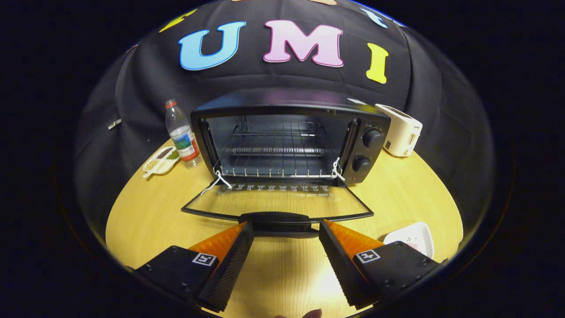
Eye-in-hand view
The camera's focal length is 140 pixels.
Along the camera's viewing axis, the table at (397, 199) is 27.5 centimeters out.
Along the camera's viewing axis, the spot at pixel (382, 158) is 41.2 centimeters out.
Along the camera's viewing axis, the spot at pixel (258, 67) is 46.7 centimeters out.
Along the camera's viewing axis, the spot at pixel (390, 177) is 33.8 centimeters out.
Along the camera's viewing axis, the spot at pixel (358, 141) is 23.0 centimeters out.
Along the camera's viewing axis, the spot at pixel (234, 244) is 9.5 centimeters out.
